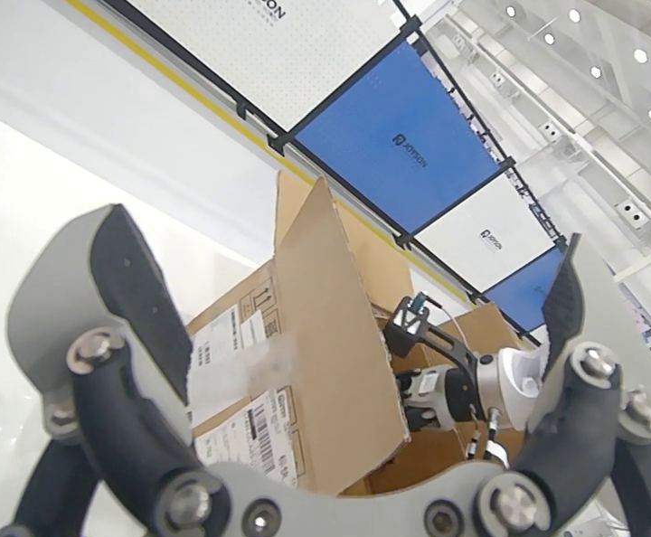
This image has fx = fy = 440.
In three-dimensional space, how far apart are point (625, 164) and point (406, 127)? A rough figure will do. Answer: 6.6 m
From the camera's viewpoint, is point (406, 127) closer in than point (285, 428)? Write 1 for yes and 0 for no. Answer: 0
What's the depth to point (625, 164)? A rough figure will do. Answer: 7.3 m or so.
